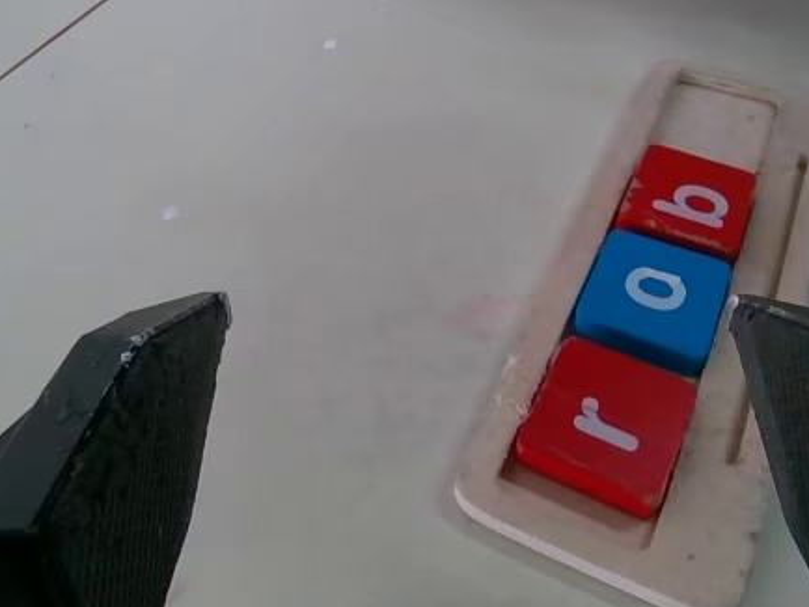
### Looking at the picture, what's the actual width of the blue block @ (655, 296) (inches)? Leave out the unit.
1.3

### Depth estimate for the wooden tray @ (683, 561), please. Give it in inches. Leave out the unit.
5.7

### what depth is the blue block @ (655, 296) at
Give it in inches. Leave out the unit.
7.0

